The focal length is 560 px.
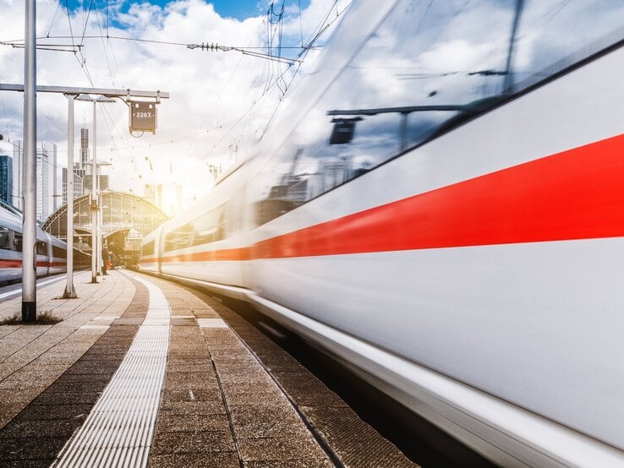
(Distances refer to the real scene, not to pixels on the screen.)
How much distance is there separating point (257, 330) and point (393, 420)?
14.8 feet

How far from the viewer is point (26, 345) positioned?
20.2 feet

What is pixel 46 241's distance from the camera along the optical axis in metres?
28.2

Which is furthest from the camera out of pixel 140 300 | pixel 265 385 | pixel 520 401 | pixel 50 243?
pixel 50 243

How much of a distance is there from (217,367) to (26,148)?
204 inches

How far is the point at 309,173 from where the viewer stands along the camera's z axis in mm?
5121

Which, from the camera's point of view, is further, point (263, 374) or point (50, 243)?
point (50, 243)

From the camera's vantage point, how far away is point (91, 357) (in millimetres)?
5484

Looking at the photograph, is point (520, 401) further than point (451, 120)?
No

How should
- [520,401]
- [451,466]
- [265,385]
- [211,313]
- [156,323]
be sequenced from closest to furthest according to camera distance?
[520,401] → [451,466] → [265,385] → [156,323] → [211,313]

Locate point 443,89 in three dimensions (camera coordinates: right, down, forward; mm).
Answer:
(627, -692, 2650)

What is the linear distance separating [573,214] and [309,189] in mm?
3533

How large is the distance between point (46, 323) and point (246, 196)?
11.5 feet

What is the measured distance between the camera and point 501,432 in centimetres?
190

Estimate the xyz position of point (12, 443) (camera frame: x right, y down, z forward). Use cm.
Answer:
(-162, 114, 301)

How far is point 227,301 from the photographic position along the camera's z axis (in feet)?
42.7

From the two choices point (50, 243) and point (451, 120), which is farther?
point (50, 243)

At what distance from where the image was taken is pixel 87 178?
37.8m

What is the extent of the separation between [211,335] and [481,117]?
5.48m

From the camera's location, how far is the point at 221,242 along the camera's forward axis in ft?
37.2

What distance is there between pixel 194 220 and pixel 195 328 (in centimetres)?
813

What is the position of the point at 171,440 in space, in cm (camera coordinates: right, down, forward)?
(-78, 115, 309)

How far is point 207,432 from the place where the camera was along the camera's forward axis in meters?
3.23
